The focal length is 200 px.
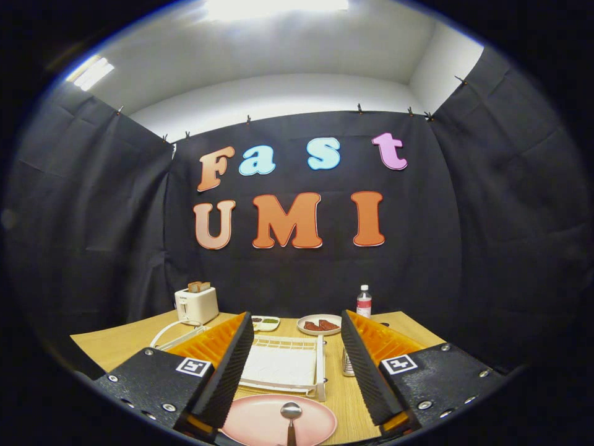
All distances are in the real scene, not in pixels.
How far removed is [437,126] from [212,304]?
172.1 cm

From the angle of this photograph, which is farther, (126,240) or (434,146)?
(434,146)

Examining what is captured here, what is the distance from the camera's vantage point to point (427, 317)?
29.12 inches

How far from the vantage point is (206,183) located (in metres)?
1.087

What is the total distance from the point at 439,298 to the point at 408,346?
1.002 meters

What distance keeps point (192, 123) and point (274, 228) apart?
1.475 metres

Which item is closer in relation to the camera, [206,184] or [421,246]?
[421,246]

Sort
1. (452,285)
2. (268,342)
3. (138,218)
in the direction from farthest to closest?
(138,218)
(452,285)
(268,342)

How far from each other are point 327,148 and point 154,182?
1.084m

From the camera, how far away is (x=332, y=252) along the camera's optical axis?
35.02 inches

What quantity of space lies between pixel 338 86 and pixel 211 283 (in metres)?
2.029

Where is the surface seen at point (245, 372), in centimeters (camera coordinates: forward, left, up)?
(34.2, 12.2, -40.7)

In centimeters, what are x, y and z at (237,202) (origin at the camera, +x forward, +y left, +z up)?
(102.0, 31.0, 12.2)

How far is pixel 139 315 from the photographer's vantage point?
2.434 ft

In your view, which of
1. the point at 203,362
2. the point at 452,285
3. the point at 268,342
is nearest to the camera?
the point at 203,362

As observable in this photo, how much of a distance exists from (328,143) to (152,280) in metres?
1.328

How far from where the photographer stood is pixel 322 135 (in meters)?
1.046

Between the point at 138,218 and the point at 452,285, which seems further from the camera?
the point at 138,218

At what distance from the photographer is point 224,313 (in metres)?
0.821

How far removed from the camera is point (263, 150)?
3.524ft

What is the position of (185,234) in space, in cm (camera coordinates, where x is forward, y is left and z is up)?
(103.4, 63.8, -6.9)

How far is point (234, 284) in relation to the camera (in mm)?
925

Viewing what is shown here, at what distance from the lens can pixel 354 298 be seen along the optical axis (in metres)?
0.827
